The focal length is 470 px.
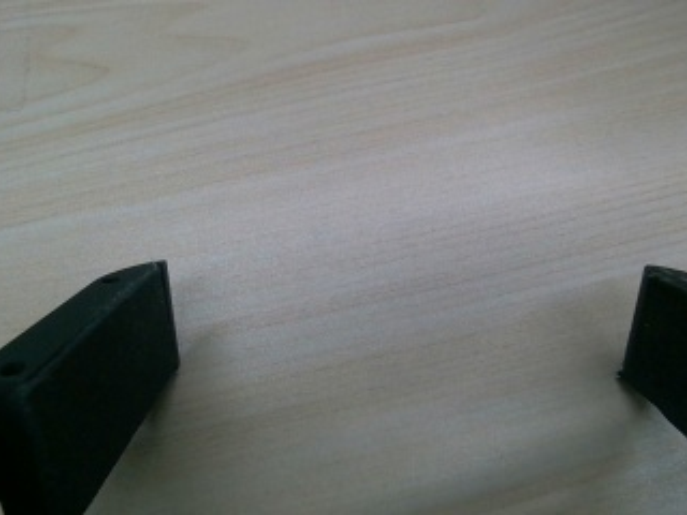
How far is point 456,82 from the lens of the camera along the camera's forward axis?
136 millimetres

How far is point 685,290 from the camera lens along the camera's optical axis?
2.79 inches

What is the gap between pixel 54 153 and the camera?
5.11 inches

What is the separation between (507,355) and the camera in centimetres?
10.2

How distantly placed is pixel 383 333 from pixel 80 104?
0.362 feet

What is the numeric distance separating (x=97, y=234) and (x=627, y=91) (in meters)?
0.15

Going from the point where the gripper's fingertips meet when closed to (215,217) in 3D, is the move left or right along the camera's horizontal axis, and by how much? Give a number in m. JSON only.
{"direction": "left", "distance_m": 0.046}

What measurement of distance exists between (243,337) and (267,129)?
0.06 meters

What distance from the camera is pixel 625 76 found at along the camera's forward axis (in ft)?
0.45

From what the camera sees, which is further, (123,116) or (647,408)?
(123,116)

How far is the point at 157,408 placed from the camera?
3.94 inches

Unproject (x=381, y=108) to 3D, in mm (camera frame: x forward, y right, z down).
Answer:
(133, 11, -43)

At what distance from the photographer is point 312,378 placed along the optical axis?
0.333 feet

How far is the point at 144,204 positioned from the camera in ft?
0.40

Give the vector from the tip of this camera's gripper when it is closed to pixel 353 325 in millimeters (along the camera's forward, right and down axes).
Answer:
(-7, -11, 8)

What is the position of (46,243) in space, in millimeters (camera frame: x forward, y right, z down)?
(117, -74, -3)

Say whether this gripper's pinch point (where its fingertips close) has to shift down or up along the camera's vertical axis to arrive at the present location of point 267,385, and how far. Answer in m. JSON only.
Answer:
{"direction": "down", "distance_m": 0.020}

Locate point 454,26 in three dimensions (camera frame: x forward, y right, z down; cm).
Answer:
(14.7, 3.5, -7.4)

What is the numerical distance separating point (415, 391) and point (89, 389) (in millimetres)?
62

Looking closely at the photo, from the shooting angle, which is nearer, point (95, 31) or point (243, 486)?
point (243, 486)

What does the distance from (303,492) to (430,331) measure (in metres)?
0.04

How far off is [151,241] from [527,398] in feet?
0.31

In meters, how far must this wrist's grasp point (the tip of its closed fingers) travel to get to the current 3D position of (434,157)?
0.04

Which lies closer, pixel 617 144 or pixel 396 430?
pixel 396 430

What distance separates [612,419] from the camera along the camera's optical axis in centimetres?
9.6

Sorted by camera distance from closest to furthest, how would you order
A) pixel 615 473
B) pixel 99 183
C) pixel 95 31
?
pixel 615 473 → pixel 99 183 → pixel 95 31

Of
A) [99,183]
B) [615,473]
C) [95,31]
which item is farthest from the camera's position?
[95,31]
